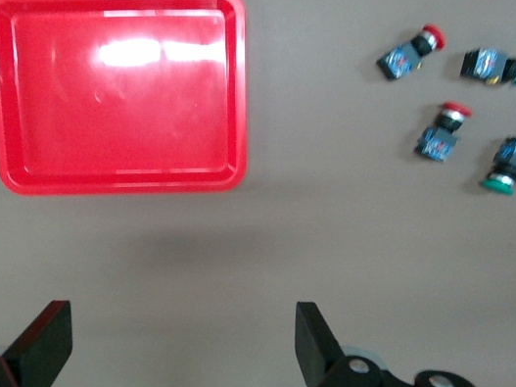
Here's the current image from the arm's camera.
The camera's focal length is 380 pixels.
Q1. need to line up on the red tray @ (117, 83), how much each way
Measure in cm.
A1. Left 11.3 cm, up 14.2 cm

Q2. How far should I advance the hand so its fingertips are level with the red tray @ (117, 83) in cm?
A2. Approx. 36.0 cm

